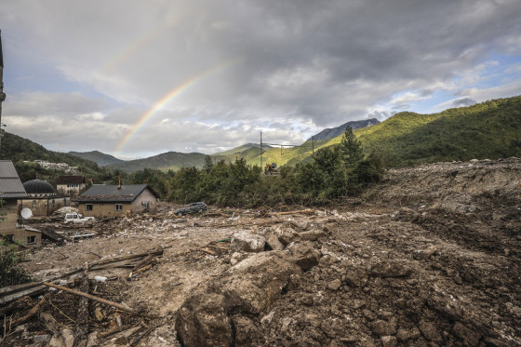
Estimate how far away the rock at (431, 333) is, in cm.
316.4
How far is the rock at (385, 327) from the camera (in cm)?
335.9
